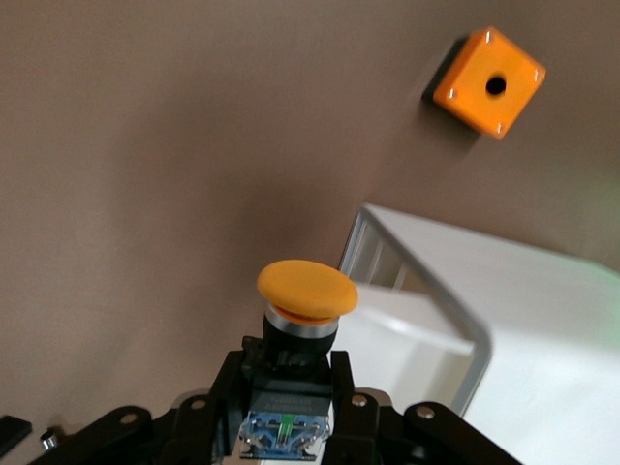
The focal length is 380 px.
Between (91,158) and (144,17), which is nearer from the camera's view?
(144,17)

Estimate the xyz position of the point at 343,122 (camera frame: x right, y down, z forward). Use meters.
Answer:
(0.035, -0.125, 0.418)

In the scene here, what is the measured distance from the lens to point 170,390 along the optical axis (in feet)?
1.718

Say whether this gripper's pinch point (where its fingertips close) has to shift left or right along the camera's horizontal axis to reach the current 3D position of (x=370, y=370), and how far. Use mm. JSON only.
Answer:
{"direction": "right", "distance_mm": 53}

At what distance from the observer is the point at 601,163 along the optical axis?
0.475 metres

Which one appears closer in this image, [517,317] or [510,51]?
[517,317]

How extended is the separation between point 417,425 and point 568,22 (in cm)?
48.7

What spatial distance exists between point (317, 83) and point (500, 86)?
184 mm

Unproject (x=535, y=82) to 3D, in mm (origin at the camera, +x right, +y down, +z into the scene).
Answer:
(220, -149, 366)

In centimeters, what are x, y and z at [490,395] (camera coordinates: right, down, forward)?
(9.8, 8.9, 20.4)

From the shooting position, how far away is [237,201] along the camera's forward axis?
43.8 cm

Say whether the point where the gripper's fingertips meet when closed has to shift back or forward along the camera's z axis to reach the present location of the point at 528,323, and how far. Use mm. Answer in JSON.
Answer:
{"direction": "forward", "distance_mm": 58}

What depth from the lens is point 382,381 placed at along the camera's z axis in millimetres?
273

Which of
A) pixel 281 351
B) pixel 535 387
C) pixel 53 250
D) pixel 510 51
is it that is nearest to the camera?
pixel 281 351

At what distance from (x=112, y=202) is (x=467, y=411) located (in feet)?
1.319

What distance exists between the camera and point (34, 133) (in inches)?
15.21

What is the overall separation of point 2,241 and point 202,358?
27.4 cm

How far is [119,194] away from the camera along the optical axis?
419mm

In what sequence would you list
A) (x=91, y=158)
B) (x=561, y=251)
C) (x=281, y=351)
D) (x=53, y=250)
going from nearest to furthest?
(x=281, y=351) → (x=91, y=158) → (x=53, y=250) → (x=561, y=251)

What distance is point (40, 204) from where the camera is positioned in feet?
1.355

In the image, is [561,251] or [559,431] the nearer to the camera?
[559,431]

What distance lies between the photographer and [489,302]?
0.235 m

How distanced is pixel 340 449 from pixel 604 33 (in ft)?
1.757

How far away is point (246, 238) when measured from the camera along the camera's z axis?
17.95 inches

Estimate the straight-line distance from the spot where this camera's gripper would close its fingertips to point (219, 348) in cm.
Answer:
37.3

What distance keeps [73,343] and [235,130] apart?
34.9 centimetres

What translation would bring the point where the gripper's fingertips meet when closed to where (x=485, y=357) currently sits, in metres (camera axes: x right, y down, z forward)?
(0.103, 0.006, 0.034)
